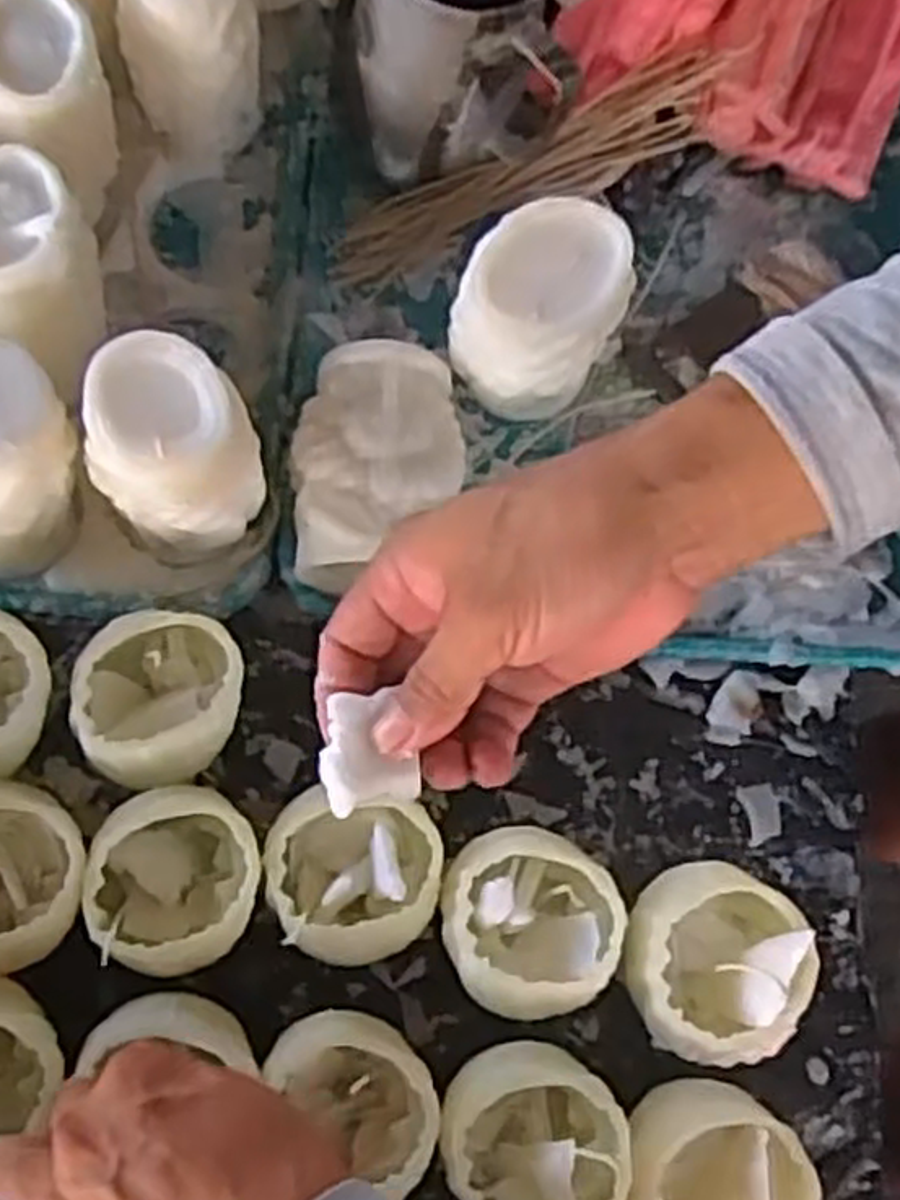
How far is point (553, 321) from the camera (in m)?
0.478
